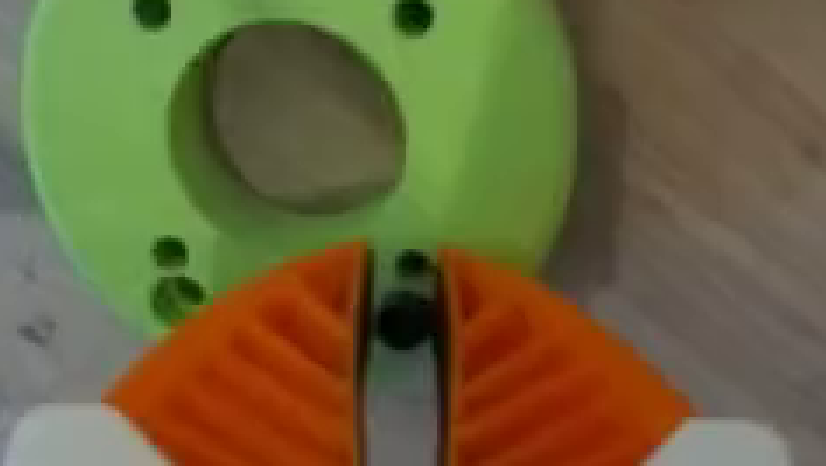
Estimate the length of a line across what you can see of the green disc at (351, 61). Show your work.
Actual span ≈ 8.4 cm
Edges: (25, 116), (560, 26)
Apparent span = √((560 - 25)² + (116 - 26)²) = 543 px
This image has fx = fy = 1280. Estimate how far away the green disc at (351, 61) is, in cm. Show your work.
Depth = focal length · actual span / apparent span = 1280 · 8.4 / 543 = 19.8 cm
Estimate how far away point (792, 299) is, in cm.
21.6
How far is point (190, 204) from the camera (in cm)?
20.1
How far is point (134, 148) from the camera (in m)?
0.20
